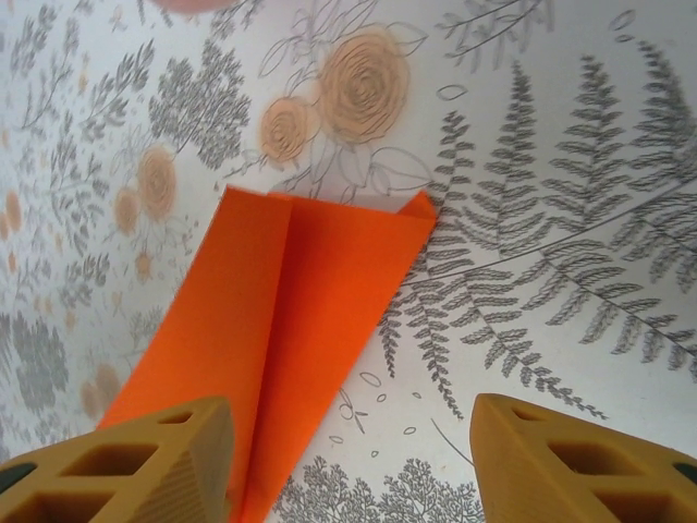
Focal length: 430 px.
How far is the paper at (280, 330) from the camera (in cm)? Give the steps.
True size ~ 7.1 cm
Endpoints: (188, 277), (350, 371)
Size in the image = sqrt((350 - 188)**2 + (371 - 277)**2) = 187 px
Depth = focal length * true size / size in the image = 430 * 7.1 / 187 = 16.3 cm
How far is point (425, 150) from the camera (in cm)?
14.2
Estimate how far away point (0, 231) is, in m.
0.436
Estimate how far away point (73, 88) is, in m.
0.299
